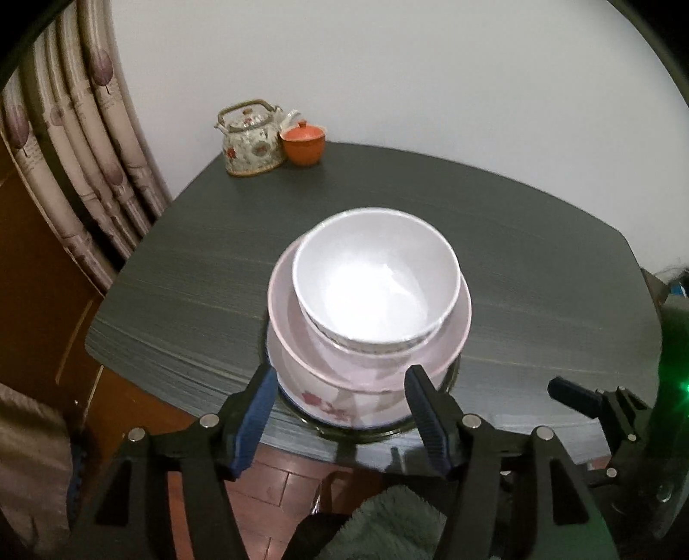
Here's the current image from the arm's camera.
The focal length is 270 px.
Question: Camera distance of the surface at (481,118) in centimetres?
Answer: 39.3 centimeters

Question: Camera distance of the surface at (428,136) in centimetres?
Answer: 46.5 centimeters

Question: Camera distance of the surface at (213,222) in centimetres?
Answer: 38.0 centimeters

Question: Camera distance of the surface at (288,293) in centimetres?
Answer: 19.5 centimeters

